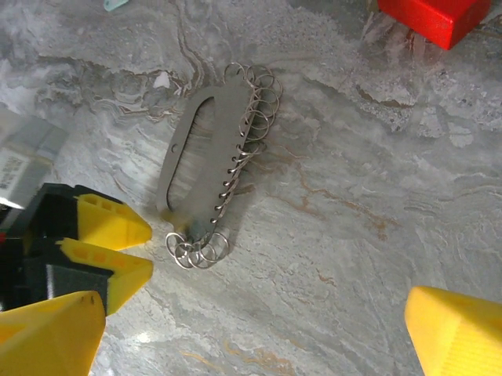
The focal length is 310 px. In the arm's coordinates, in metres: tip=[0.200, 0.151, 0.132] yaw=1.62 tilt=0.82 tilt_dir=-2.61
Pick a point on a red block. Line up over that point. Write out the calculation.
Red block: pixel (443, 21)
Spot straight below the gripper: (337, 284)
Error right in the picture ~ 0.079 m
Error up in the picture ~ 0.144 m
Picture right, in the arm's axes = (cos(yaw), sin(yaw)) = (cos(1.62), sin(1.62)) = (-0.049, 0.999)
Picture up, in the arm's axes = (-sin(yaw), cos(yaw)) = (-0.999, -0.049)
Move = error right * picture right + error up * picture up = 0.079 * (-0.049, 0.999) + 0.144 * (-0.999, -0.049) = (-0.148, 0.072) m
Target = tip + move = (0.200, 0.151) + (-0.148, 0.072) = (0.052, 0.223) m
Length of the move = sqrt((-0.148)**2 + 0.072**2) = 0.165 m
Already lined up (within 0.02 m)? 0.165 >= 0.02, so no
